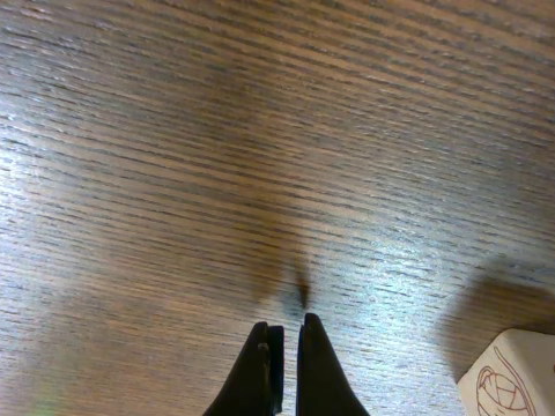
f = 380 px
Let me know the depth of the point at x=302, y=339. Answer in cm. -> 8.5
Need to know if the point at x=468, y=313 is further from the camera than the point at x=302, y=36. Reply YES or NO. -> YES
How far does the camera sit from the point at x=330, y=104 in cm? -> 7.1
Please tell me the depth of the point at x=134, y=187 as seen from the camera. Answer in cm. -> 8.2
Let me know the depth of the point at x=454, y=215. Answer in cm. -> 8.4
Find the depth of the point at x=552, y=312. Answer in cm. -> 10.0
